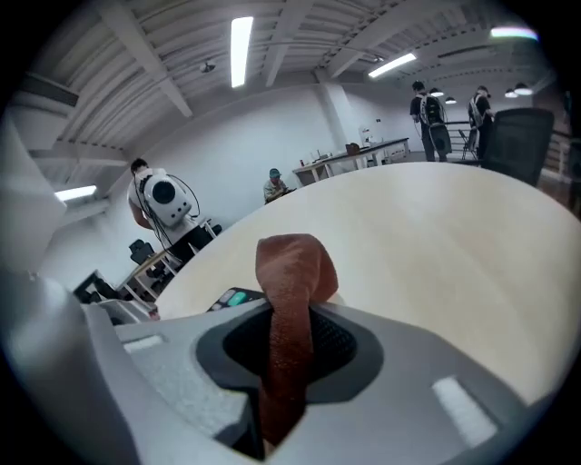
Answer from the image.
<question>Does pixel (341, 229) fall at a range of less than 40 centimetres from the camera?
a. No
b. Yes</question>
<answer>b</answer>
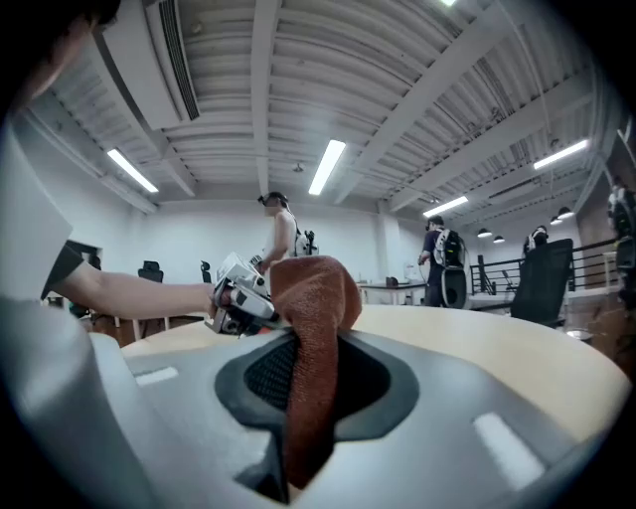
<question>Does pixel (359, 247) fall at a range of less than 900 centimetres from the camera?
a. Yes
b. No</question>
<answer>a</answer>
